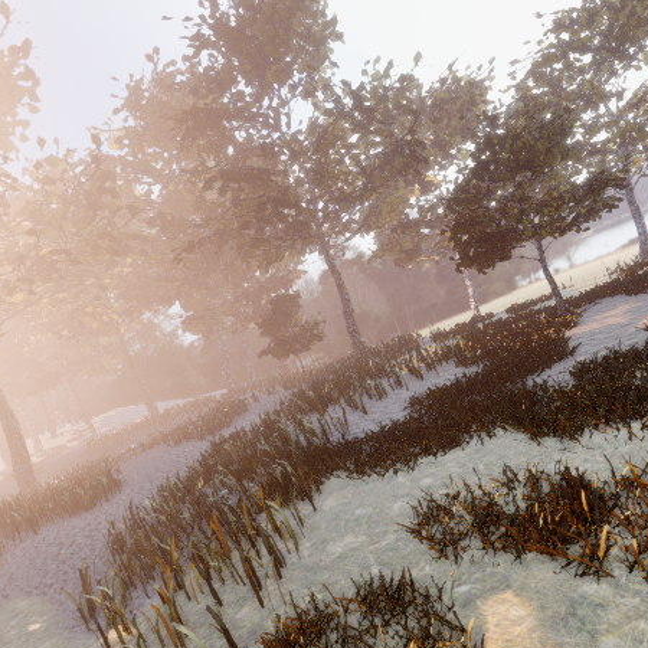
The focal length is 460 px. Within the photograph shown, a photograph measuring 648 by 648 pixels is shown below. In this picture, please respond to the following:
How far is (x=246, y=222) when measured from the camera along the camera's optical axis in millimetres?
28357

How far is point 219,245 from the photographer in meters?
36.8

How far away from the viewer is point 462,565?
6.03 metres

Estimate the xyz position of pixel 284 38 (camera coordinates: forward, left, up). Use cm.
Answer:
(2947, 253, 1666)

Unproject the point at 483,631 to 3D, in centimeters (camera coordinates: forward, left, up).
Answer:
(474, -170, -332)

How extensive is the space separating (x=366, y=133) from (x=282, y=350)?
19.0 metres

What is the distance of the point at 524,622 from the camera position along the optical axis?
4.68m

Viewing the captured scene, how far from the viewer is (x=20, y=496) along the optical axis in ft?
87.7

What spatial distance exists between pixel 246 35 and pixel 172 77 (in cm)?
2279

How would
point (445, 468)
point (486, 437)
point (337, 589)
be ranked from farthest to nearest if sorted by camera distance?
1. point (486, 437)
2. point (445, 468)
3. point (337, 589)

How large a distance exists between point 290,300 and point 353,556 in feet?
107

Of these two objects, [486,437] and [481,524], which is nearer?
[481,524]

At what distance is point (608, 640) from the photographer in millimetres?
4154

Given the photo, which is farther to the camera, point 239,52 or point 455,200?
point 239,52

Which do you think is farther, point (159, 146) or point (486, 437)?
point (159, 146)

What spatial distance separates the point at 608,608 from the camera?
452cm

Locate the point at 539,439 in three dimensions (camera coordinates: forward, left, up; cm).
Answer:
(930, -423, -236)

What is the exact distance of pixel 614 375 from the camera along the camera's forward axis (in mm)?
11031

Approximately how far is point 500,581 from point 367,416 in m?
11.7

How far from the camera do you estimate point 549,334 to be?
17142mm

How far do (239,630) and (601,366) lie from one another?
1067 centimetres

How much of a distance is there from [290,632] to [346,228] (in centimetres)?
3708

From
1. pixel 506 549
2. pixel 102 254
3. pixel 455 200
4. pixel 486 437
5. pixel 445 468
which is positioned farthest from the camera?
pixel 102 254
